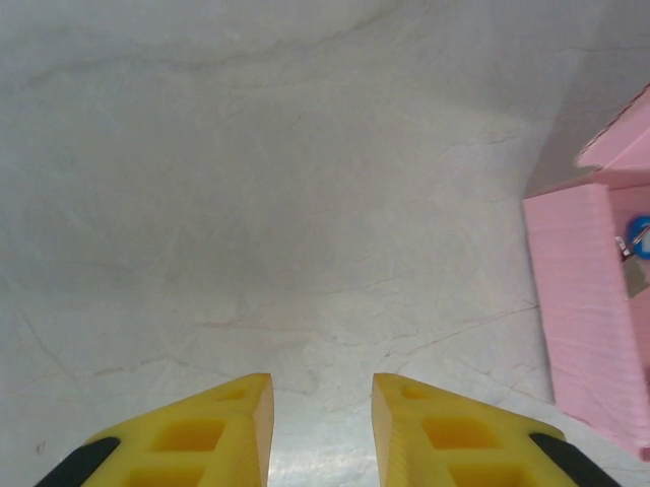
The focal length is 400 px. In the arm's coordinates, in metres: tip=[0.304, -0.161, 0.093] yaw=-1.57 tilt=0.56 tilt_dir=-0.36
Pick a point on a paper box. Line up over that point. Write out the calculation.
Paper box: at (581, 205)
Spot straight below the gripper: (282, 341)
Error right in the image ≈ 0.111 m
Error up in the image ≈ 0.054 m
Image right, in the arm's axes = (cos(yaw), sin(yaw)) = (cos(-1.57), sin(-1.57)) = (0.001, -1.000)
Image up, in the arm's axes = (-sin(yaw), cos(yaw)) = (1.000, 0.001)
Move = error right × image right + error up × image up = 0.111 × (0.001, -1.000) + 0.054 × (1.000, 0.001) = (0.054, -0.111) m
Target = tip + move = (0.304, -0.161) + (0.054, -0.111) = (0.358, -0.272) m
Length of the move = √(0.054² + (-0.111)²) = 0.123 m
Lined up already (within 0.02 m)? 0.123 ≥ 0.02, so no
